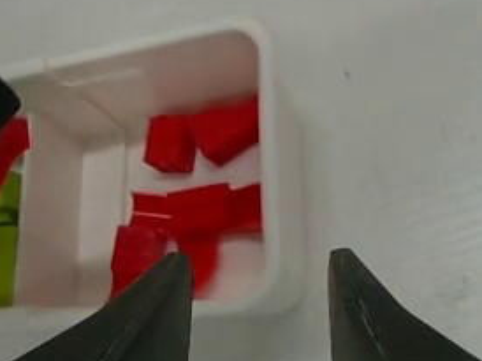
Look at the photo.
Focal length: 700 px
the tiny red brick @ 171,154 est. width = 1.9 centimetres
the tiny red brick @ 171,154 camera distance = 28.0 centimetres
